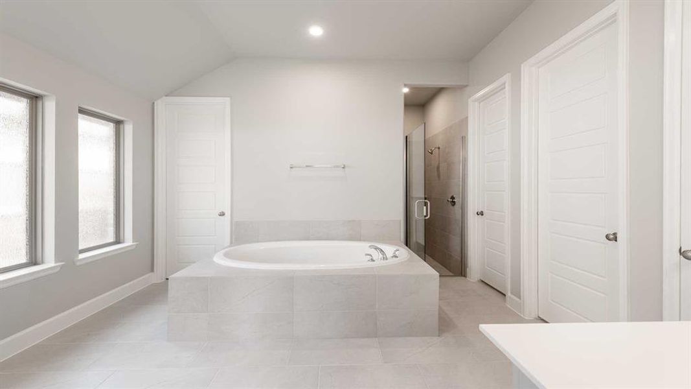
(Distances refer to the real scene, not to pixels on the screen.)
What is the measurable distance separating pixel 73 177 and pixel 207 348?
1.62 metres

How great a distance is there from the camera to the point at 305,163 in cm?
357

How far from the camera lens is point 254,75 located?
11.6ft

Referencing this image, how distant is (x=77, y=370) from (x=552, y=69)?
3.49 m

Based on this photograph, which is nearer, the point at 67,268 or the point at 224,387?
the point at 224,387

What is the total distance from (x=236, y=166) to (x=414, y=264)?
214 cm

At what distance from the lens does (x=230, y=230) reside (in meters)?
3.54

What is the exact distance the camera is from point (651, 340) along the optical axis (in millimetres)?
751

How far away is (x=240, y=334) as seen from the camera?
2.16 m

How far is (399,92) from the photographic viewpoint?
3.60m

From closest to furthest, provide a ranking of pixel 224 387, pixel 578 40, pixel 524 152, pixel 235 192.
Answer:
pixel 224 387
pixel 578 40
pixel 524 152
pixel 235 192

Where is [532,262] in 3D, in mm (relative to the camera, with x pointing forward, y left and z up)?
(2527, -1416, -514)

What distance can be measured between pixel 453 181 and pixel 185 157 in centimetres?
301

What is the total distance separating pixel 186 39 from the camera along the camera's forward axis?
2.87m

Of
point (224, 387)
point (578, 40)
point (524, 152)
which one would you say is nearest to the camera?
point (224, 387)

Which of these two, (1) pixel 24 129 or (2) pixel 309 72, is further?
(2) pixel 309 72

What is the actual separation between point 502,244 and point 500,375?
1520 mm

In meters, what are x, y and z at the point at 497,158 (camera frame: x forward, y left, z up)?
(3.12, -1.42, 0.34)

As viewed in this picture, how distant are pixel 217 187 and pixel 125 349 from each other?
182 cm

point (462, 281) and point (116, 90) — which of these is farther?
point (462, 281)

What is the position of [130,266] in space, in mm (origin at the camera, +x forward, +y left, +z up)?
(3162, 2042, -686)

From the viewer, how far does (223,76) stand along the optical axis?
3525mm

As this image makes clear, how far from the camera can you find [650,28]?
156 centimetres
